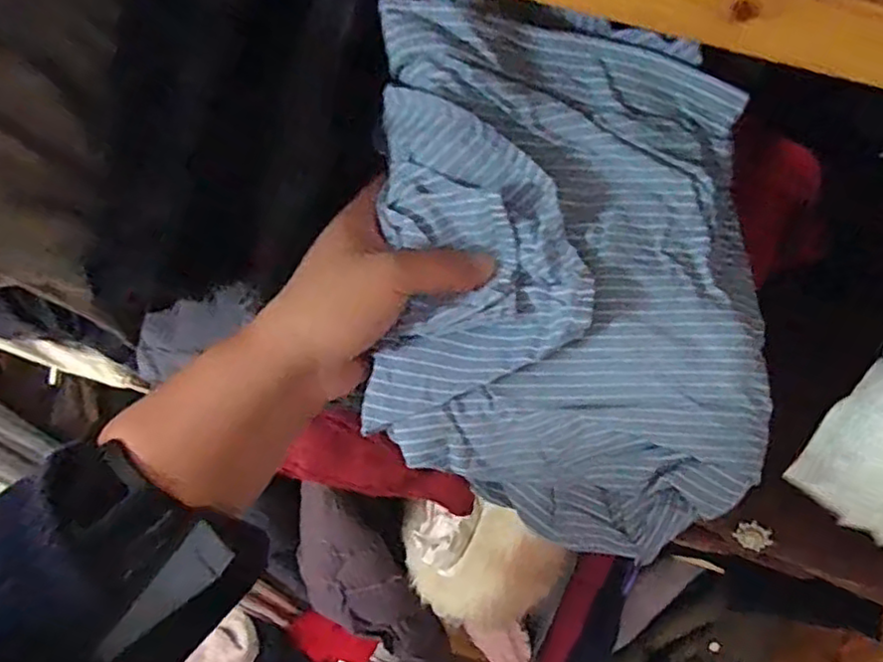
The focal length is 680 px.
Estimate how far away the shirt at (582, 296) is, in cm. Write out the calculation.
Endpoints: (571, 12), (571, 552)
True span: about 26.9 cm
Span in the image = 552 - 12 = 540 px
Distance = focal length * true span / span in the image = 680 * 26.9 / 540 = 33.9 cm
